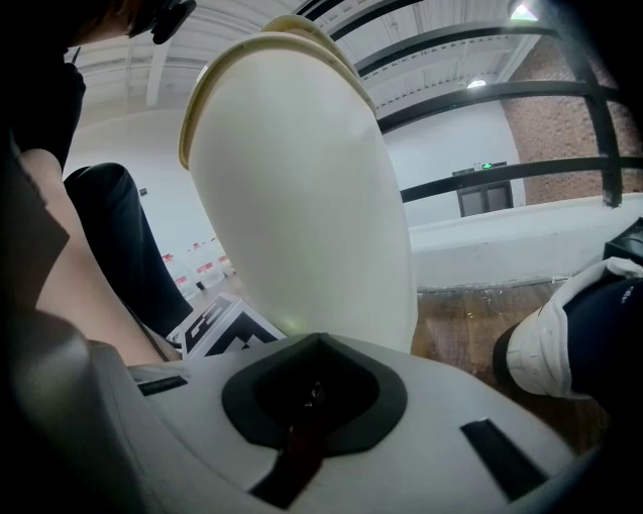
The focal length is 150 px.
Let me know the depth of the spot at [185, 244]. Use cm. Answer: approximately 159.1 cm
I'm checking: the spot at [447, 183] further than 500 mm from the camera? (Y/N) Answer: N
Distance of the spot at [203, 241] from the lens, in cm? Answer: approximately 176.3 cm
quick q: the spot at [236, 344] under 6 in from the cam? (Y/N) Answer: Y
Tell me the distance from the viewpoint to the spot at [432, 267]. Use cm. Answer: approximately 32.1 cm
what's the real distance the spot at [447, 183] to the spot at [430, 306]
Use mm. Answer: approximately 290 mm
